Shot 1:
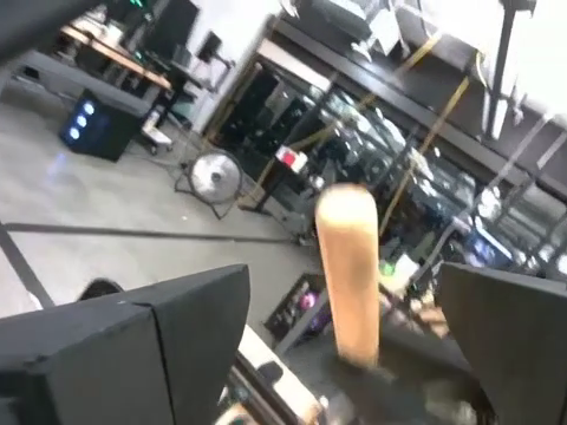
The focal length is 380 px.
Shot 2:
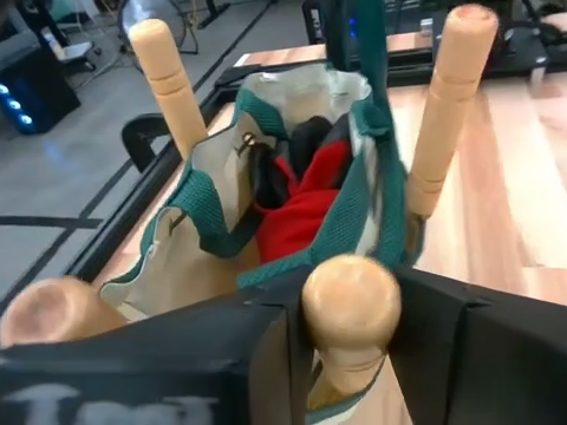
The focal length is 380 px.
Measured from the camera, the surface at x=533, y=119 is 0.4 m away.
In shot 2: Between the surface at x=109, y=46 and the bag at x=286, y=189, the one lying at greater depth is the surface at x=109, y=46.
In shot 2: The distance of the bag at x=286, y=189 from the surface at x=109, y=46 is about 4.7 m.
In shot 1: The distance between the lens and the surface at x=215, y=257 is 3.1 m.
